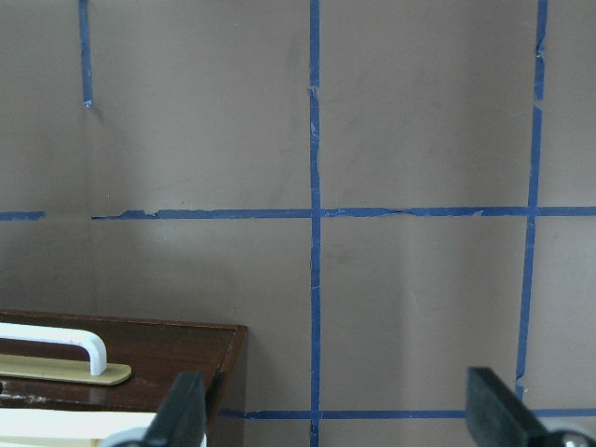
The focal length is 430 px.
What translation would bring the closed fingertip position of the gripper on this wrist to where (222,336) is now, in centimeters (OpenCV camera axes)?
(-9.4, 6.2, 30.0)

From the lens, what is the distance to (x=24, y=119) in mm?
468

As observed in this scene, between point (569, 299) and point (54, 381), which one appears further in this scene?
point (569, 299)

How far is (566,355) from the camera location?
498 mm

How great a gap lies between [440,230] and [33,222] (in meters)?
0.455

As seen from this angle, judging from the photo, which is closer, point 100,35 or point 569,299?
point 100,35

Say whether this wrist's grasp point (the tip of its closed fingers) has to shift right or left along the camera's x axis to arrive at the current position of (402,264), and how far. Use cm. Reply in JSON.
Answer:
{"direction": "right", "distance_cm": 10.3}

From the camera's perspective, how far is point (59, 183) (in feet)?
1.566

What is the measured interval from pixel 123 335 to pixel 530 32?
527 millimetres

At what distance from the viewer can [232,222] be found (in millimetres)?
481

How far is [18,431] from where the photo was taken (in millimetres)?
302

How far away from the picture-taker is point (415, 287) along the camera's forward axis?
48.9 cm

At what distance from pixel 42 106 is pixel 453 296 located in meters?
0.499

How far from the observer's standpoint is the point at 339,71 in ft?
1.502

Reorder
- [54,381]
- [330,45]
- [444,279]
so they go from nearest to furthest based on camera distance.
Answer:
1. [54,381]
2. [330,45]
3. [444,279]

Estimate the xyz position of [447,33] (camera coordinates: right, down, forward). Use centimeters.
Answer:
(15.4, -19.9, 45.1)

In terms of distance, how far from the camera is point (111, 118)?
46.7 centimetres

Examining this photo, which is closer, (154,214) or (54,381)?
(54,381)

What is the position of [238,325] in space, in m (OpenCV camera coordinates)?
(-0.070, 0.117, 0.497)

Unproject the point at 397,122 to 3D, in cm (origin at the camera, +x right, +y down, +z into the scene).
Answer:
(10.4, -10.8, 46.4)

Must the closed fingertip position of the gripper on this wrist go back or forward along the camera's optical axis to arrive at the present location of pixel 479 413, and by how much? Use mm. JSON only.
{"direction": "back", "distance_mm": 26}

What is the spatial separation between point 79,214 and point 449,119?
418mm

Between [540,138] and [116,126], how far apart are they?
0.457 meters

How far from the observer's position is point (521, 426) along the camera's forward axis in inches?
4.31

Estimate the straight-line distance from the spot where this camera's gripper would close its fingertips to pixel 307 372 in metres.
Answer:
0.362

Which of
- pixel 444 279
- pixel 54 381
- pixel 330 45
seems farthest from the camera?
pixel 444 279

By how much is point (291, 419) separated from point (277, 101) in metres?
0.366
